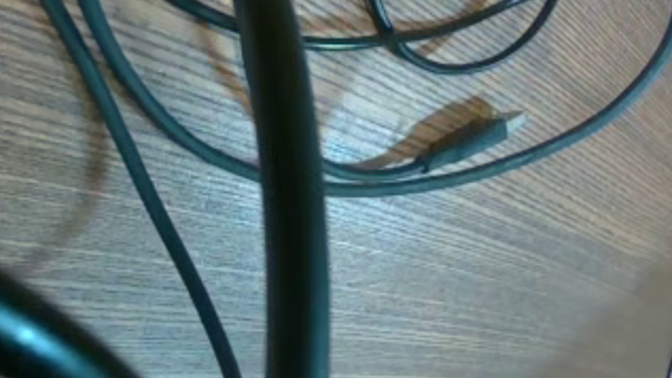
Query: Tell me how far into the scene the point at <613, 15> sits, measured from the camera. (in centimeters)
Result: 30.3
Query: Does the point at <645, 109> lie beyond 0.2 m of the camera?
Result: Yes.
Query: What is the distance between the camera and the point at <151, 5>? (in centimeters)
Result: 15.9
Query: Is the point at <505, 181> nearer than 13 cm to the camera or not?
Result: No.
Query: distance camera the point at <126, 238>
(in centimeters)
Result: 17.2
